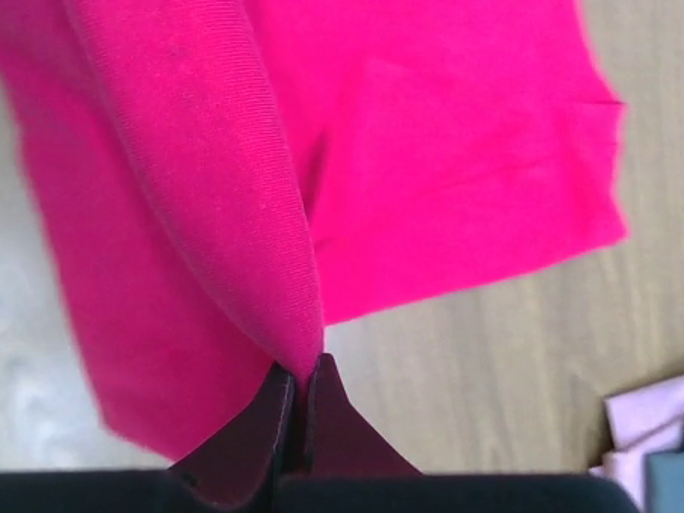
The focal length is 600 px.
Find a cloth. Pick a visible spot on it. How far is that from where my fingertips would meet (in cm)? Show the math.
Where the fingertips would meet: at (306, 366), depth ≈ 14.9 cm
Cloth: at (342, 168), depth ≈ 27.0 cm
Forward = object depth - fingertip depth = 27.0 - 14.9 = 12.1 cm
Right of the fingertips ≈ 1.1 cm
Down from the fingertips ≈ -7.4 cm
Total distance = √(forward² + right² + down²) = √(12.1² + 1.1² + (-7.4)²) = 14.2 cm
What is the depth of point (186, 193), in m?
0.129
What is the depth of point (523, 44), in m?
0.277
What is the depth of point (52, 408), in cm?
26.2
